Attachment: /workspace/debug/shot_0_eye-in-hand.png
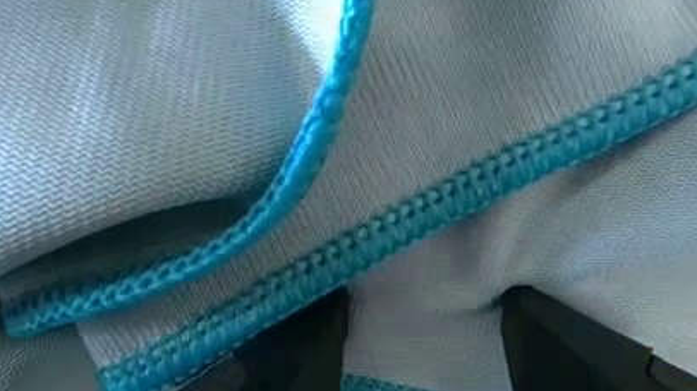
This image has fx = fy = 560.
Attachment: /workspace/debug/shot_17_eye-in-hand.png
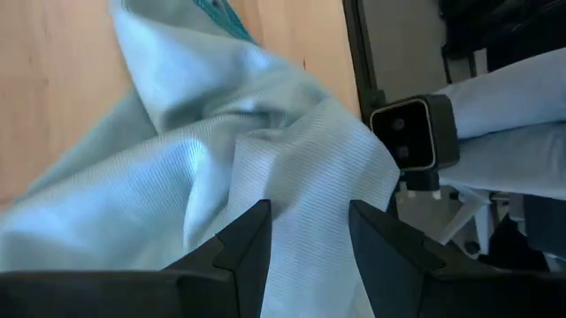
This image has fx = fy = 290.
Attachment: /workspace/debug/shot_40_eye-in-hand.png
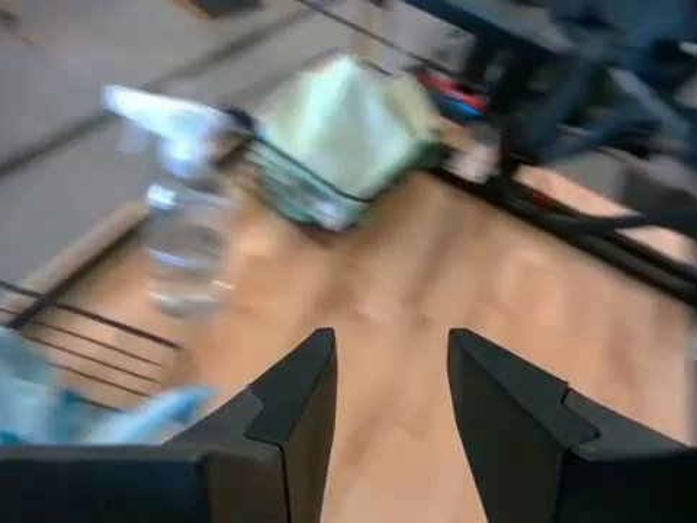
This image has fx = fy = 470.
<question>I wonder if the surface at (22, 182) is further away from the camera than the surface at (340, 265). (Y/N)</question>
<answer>Y.</answer>
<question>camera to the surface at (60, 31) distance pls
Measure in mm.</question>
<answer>The surface at (60, 31) sits about 2226 mm away.</answer>
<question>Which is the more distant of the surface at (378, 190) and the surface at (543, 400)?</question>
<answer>The surface at (378, 190) sits farther back.</answer>
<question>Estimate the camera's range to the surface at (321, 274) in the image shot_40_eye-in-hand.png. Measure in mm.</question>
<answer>Maybe 610 mm.</answer>
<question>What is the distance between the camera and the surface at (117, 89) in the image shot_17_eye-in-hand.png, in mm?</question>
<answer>142 mm from the camera.</answer>
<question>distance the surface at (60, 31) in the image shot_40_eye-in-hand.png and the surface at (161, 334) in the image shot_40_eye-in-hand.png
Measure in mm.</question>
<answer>Close to 2384 mm.</answer>
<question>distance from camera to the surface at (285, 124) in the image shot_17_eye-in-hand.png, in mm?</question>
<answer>Approximately 138 mm.</answer>
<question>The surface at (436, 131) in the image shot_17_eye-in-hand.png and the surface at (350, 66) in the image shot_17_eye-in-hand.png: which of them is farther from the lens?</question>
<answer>The surface at (350, 66) in the image shot_17_eye-in-hand.png lies farther out.</answer>
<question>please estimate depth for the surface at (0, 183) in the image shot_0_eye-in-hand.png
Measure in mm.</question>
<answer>It's about 67 mm away.</answer>
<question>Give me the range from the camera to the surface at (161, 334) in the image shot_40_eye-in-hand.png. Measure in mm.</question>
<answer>Estimated at 507 mm.</answer>
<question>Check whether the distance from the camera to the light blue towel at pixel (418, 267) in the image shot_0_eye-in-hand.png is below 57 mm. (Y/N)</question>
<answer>N.</answer>
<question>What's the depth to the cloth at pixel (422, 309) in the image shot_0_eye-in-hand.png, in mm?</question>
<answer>Around 96 mm.</answer>
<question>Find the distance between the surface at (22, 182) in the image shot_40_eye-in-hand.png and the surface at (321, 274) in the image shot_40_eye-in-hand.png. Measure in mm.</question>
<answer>Just about 1534 mm.</answer>
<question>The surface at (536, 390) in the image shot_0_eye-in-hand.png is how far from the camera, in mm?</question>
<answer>Roughly 86 mm from the viewpoint.</answer>
